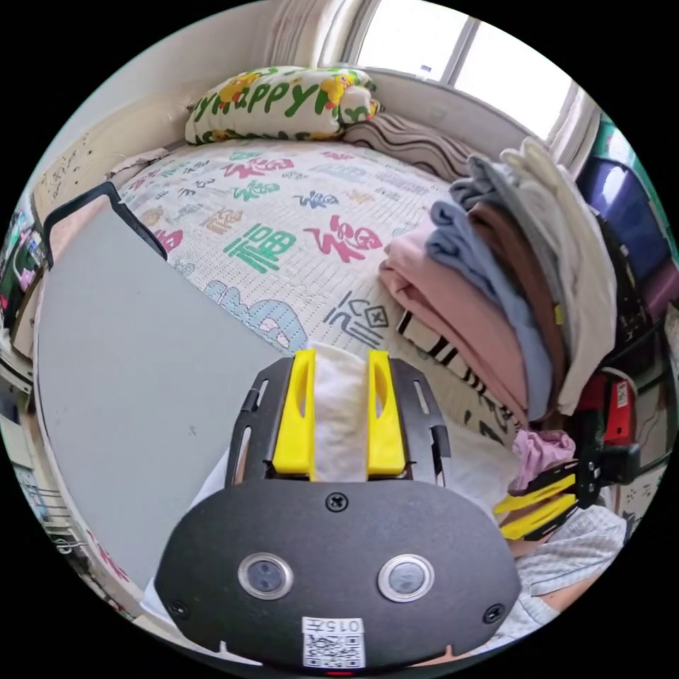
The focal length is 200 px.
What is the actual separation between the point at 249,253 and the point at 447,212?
24.4cm

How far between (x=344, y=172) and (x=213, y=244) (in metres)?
0.401

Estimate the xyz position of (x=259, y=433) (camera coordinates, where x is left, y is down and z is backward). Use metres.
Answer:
(0.032, 0.034, -0.069)

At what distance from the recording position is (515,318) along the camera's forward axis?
0.171 meters

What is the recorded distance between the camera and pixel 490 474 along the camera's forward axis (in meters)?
0.162

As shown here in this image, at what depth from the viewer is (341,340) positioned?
20.4cm

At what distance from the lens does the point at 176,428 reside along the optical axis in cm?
13.1

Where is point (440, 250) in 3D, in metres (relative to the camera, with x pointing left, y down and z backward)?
(-0.113, -0.108, -0.195)

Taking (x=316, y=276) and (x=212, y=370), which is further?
(x=316, y=276)

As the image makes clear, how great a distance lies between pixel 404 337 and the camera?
8.68 inches

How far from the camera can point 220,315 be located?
18.4cm

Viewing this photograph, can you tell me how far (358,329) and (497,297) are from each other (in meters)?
0.172

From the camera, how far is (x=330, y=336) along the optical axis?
0.669 feet

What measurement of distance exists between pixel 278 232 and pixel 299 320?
0.159m

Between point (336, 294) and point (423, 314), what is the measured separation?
103 mm

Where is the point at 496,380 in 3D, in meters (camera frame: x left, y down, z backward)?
(-0.192, 0.044, -0.199)

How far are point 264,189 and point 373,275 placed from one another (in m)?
0.309

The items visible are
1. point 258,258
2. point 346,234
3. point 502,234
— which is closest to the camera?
point 502,234

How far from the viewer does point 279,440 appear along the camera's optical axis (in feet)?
0.219

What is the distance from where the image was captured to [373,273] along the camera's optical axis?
25.1 cm

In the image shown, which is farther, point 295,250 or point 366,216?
point 366,216

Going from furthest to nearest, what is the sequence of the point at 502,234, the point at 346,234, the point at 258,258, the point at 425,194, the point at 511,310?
the point at 425,194
the point at 346,234
the point at 258,258
the point at 511,310
the point at 502,234

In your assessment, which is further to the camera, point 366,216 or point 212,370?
point 366,216
